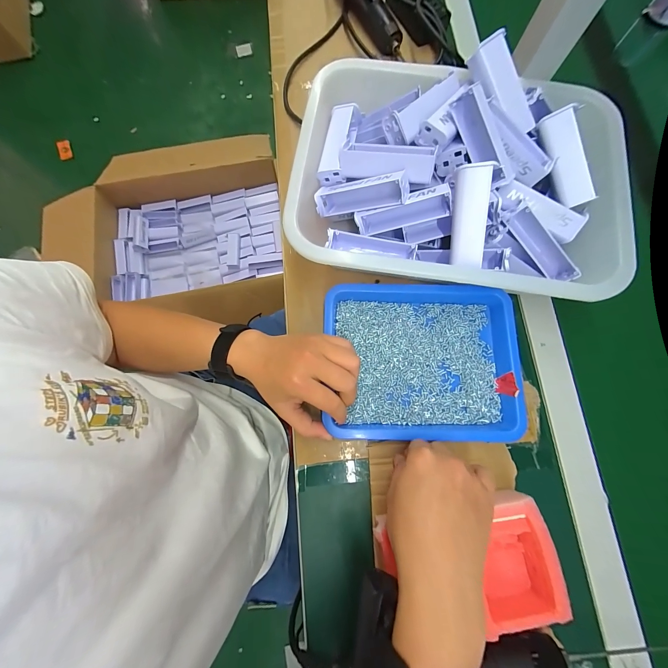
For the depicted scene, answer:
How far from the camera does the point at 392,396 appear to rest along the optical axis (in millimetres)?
336

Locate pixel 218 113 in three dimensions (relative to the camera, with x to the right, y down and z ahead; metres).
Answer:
(-0.566, -1.080, 1.423)

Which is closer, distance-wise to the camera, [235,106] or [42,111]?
[235,106]

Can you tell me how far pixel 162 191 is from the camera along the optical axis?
0.835 metres

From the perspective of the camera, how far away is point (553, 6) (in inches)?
11.30

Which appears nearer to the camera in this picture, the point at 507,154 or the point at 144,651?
the point at 144,651

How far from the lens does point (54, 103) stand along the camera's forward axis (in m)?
1.646

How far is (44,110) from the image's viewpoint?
171.1 centimetres

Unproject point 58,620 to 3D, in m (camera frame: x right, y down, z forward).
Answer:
(-0.147, 0.153, 0.154)

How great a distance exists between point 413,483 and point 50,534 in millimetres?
233

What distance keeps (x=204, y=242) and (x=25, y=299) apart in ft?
2.186

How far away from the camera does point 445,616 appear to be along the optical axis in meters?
0.179

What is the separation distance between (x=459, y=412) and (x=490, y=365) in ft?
0.225

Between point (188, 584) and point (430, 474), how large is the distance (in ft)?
0.696

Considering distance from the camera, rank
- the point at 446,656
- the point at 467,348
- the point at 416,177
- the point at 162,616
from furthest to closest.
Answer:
1. the point at 467,348
2. the point at 416,177
3. the point at 162,616
4. the point at 446,656

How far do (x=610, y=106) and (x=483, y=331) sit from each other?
0.276 m

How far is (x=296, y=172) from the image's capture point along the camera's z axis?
29.9 cm

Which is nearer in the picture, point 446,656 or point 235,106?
point 446,656

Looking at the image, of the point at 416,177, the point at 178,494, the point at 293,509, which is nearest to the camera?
the point at 178,494

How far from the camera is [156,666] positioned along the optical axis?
0.199m

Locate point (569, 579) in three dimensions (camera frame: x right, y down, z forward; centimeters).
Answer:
(25.1, 26.1, 30.9)

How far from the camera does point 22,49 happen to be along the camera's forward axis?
128.2cm

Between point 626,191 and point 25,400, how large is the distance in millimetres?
561
